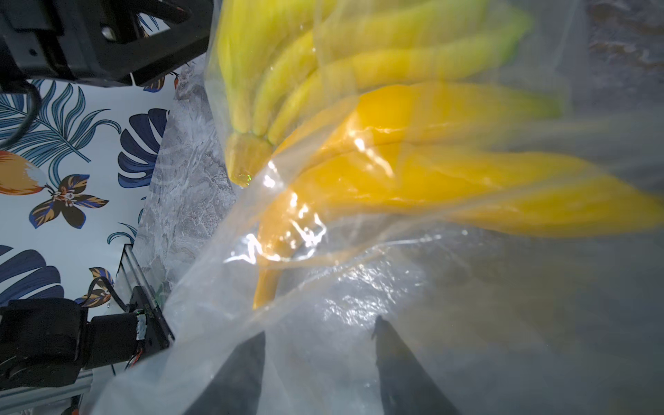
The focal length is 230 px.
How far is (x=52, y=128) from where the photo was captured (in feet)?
1.57

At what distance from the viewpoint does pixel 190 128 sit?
430 mm

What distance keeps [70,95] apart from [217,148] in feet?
1.42

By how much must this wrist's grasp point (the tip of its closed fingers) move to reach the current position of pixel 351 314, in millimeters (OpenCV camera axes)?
(18, 12, 46)

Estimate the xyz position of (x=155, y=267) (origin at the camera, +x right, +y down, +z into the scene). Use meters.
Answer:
(-0.297, 0.107, 0.414)

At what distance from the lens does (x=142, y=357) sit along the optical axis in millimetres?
338

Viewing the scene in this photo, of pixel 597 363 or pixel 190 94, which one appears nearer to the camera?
pixel 597 363

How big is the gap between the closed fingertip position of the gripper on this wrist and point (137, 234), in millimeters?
621

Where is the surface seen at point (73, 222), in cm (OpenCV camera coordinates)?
(-55.4, 4.1, 51.8)

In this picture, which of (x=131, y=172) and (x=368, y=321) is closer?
(x=368, y=321)

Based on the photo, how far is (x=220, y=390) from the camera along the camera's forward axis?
6.2cm

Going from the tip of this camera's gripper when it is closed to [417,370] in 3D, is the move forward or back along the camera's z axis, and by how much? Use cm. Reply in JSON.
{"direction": "back", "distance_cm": 2.8}

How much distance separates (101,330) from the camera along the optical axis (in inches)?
12.73

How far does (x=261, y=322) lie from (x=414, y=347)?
113 mm

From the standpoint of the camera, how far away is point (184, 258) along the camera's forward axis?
1.096 ft

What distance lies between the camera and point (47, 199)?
485 millimetres

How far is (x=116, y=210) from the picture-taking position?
0.57m

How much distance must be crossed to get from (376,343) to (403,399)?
2.76 inches

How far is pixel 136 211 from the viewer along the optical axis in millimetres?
593

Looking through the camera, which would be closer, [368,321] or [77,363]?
[368,321]

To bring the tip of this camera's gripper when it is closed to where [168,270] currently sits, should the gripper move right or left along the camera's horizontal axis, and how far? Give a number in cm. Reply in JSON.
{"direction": "left", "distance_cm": 24.4}

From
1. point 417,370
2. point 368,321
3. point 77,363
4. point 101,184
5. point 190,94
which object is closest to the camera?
point 417,370

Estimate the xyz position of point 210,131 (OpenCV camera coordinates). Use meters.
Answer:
(-0.176, -0.105, 0.365)

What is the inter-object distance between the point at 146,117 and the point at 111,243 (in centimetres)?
30.1

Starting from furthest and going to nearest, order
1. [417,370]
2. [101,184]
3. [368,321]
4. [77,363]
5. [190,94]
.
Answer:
[101,184] > [190,94] > [77,363] > [368,321] > [417,370]

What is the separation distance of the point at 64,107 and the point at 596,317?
78.6 cm

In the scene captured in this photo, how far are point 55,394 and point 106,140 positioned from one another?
54.7 cm
